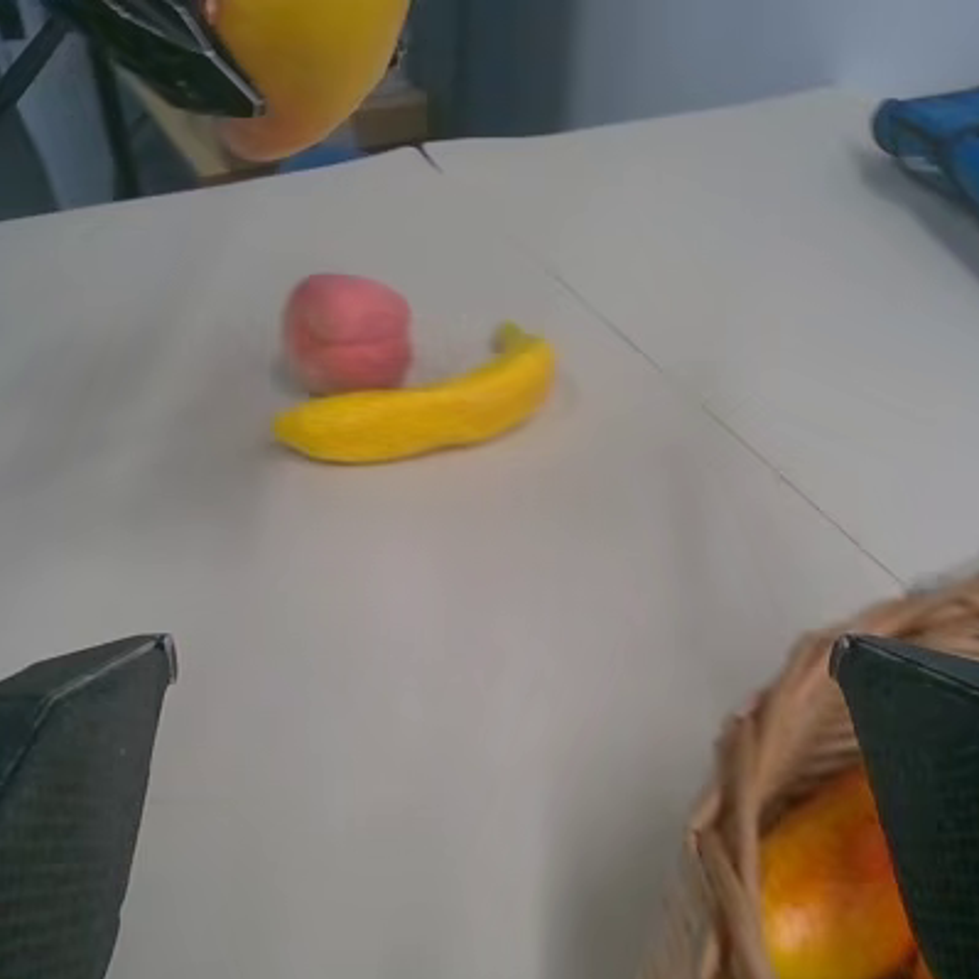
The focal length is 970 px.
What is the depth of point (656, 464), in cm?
44.1
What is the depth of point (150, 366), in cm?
47.8
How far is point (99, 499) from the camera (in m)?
0.409
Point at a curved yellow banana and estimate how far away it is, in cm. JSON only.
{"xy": [403, 423], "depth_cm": 42.2}
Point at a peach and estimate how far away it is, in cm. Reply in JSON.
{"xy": [349, 325], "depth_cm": 43.2}
